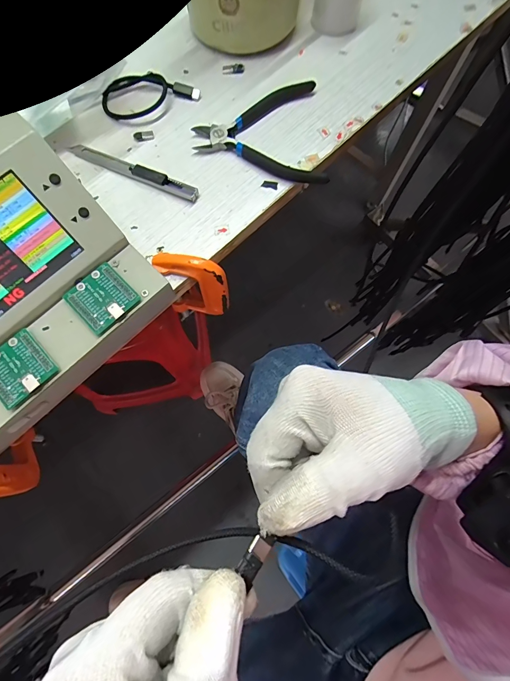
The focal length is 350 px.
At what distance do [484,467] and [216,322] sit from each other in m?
0.906

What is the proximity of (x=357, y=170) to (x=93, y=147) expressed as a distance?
1.011 meters

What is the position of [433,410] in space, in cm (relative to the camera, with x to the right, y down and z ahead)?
(8.5, 3.4, 17.4)

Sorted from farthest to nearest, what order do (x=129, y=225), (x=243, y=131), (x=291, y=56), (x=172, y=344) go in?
(x=172, y=344) > (x=291, y=56) > (x=243, y=131) > (x=129, y=225)

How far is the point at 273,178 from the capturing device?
0.304 metres

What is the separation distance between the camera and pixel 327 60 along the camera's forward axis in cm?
35.0

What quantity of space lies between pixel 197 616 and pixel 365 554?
0.304 m

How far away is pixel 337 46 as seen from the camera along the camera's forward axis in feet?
1.167

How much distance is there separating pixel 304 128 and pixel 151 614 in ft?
1.201

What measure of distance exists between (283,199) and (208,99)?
0.424 feet

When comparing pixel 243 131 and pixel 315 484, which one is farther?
pixel 243 131

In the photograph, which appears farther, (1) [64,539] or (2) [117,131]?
(1) [64,539]

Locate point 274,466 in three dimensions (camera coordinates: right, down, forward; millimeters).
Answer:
(8, 56, 157)

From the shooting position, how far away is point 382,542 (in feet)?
1.195

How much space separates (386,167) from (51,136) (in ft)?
3.319

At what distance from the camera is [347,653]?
32.9cm

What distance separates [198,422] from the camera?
40.05 inches

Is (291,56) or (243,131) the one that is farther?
(291,56)

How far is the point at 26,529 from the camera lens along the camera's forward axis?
794 millimetres

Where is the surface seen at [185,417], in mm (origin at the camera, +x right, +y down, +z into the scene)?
(-206, 225, 1017)

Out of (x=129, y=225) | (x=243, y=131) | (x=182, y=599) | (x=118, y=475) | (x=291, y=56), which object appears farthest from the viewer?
(x=118, y=475)

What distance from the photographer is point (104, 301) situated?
236 millimetres

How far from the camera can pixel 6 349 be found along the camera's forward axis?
0.223m
